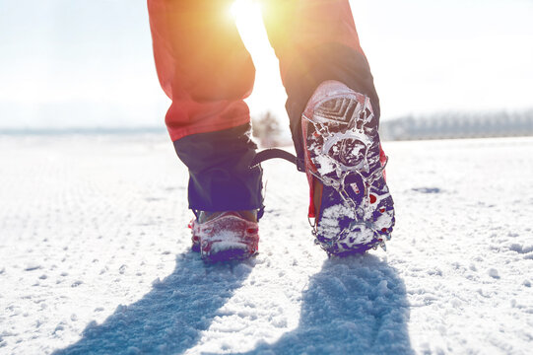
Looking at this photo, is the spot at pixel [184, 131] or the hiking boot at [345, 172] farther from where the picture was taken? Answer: the spot at pixel [184, 131]
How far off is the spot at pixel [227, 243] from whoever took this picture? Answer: 1.019 meters
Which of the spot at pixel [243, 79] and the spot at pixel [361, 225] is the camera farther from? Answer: the spot at pixel [243, 79]
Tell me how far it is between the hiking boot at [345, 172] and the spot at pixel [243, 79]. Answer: 0.303 meters
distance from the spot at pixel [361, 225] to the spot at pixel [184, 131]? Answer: 0.367 meters
